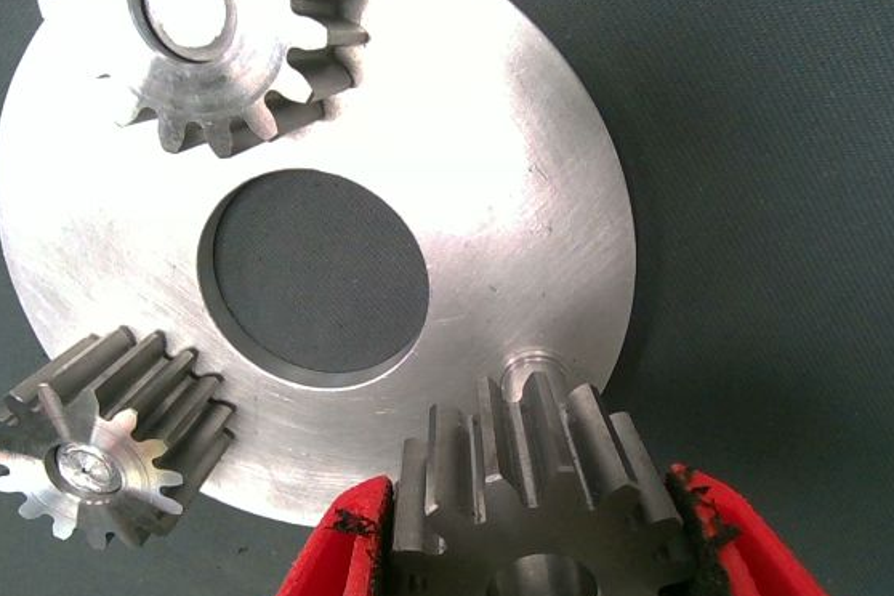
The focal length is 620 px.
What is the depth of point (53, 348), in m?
0.14
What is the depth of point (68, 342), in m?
0.14
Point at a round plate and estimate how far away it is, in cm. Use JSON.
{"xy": [468, 125], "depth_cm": 11.6}
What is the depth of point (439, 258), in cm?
12.8
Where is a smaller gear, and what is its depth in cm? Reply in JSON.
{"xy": [540, 547], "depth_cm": 7.9}
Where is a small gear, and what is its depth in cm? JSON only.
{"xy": [109, 438], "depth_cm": 12.2}
